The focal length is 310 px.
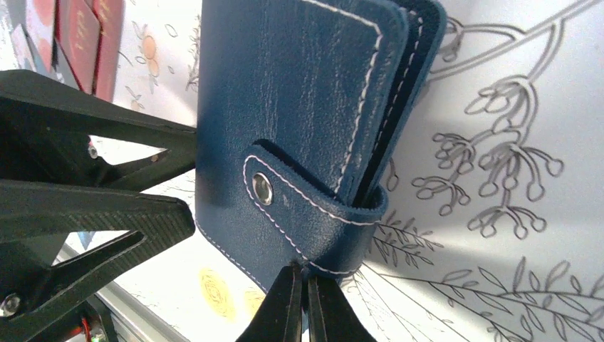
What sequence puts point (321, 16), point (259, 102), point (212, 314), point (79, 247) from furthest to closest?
point (79, 247)
point (212, 314)
point (259, 102)
point (321, 16)

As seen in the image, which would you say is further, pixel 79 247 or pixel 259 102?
pixel 79 247

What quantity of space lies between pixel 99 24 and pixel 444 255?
8.57 inches

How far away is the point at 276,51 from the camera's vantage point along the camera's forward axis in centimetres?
7.2

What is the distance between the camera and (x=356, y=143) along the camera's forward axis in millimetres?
64

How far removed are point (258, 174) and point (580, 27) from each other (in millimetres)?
77

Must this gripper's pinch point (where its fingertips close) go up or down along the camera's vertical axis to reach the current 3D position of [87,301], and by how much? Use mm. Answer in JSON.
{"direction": "down", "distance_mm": 121}

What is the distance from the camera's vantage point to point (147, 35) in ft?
0.502

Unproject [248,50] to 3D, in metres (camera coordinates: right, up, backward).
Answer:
(-0.014, 0.032, -0.079)

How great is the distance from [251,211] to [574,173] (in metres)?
0.082

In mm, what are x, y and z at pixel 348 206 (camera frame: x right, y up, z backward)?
(10, -7, -69)

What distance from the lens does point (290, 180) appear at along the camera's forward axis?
0.077 metres

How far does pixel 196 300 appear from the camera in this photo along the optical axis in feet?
0.654

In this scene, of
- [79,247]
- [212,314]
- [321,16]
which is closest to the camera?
[321,16]

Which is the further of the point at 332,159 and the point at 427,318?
the point at 427,318

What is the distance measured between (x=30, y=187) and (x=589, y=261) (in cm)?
14.2

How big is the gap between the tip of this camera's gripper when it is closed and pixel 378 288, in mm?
25

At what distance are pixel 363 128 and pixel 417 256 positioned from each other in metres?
0.050

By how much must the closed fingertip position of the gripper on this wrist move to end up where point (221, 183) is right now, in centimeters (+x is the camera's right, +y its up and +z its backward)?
(-3.1, 3.0, -1.3)

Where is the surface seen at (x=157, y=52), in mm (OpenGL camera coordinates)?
(-72, 60, -151)

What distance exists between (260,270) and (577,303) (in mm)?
85

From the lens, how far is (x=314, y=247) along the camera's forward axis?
0.252ft

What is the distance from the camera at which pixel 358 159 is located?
0.064 meters

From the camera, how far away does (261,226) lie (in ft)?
0.315

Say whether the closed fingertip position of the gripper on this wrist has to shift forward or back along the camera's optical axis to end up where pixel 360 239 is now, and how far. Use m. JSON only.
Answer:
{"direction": "back", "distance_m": 0.024}

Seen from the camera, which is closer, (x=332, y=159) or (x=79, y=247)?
(x=332, y=159)

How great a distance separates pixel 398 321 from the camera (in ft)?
0.334
